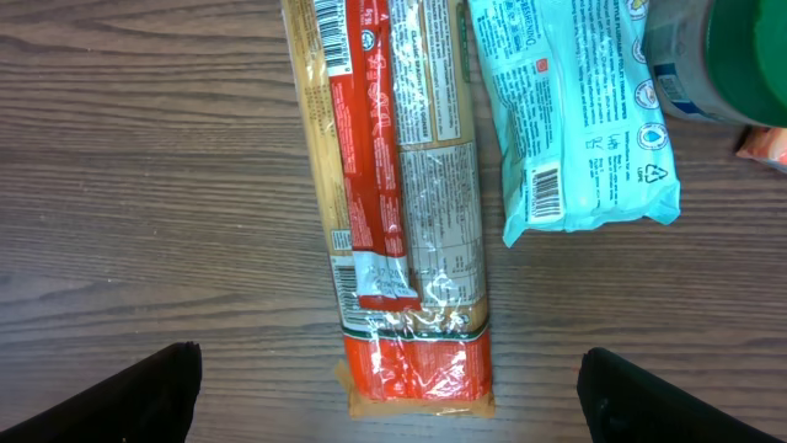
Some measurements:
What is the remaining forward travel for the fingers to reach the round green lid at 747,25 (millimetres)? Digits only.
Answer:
53
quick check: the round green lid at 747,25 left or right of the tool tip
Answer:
right
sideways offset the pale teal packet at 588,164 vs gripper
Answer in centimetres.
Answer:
8.9 right
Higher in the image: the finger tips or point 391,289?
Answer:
point 391,289
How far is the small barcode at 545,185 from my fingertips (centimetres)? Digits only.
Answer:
12.9
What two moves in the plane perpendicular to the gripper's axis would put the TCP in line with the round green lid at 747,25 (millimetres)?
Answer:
100 right, 75 up
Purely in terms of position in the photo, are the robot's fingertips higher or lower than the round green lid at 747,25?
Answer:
lower
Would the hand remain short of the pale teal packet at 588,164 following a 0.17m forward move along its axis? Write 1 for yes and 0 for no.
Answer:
0
